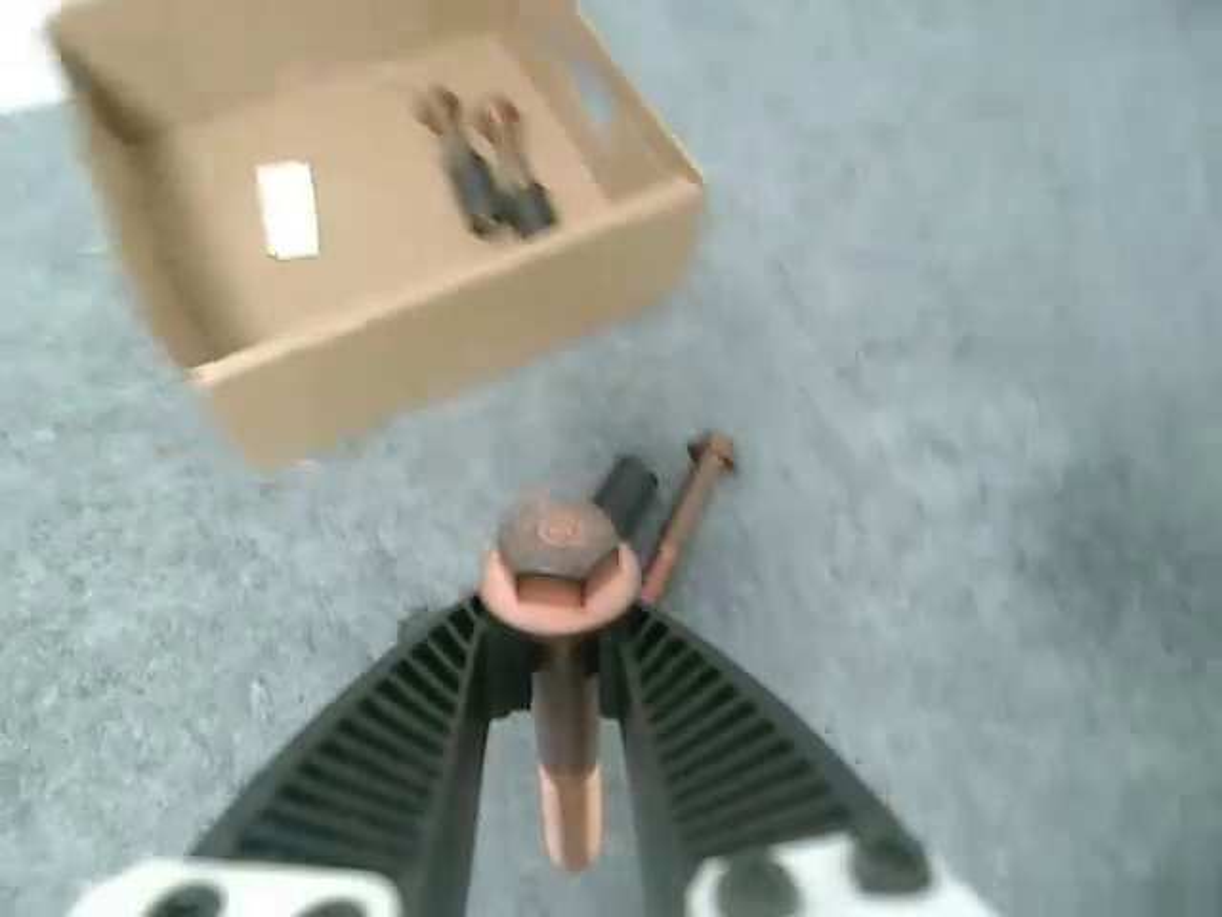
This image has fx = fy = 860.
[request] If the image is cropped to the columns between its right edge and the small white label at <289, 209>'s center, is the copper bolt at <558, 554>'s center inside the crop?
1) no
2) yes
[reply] 2
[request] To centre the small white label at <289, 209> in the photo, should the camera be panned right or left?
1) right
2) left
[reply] 2
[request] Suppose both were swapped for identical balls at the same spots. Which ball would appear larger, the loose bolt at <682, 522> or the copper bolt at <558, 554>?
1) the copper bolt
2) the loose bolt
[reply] 1
